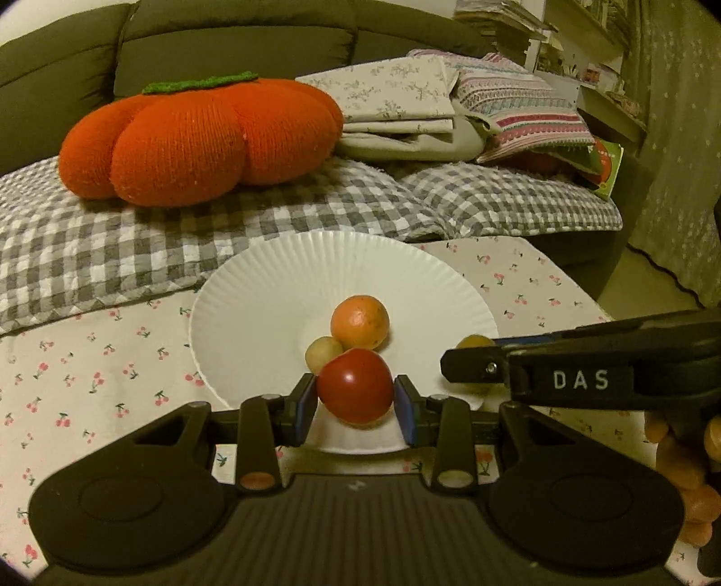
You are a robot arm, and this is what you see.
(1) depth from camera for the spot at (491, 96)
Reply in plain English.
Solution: Along the camera's viewing axis, the spot at (491, 96) is 49.7 centimeters out.
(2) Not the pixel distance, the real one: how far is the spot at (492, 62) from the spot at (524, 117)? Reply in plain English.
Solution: distance from the spot at (492, 62) to the spot at (524, 117) is roughly 24.8 centimeters
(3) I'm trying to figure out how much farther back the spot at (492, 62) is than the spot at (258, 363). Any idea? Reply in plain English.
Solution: The depth gap between the spot at (258, 363) and the farther spot at (492, 62) is 38.1 centimeters.
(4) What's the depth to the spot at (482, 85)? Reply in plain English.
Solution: The camera is separated from the spot at (482, 85) by 50.4 centimeters.
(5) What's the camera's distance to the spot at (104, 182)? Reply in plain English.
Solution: Judging by eye, the spot at (104, 182) is 22.8 centimeters from the camera.
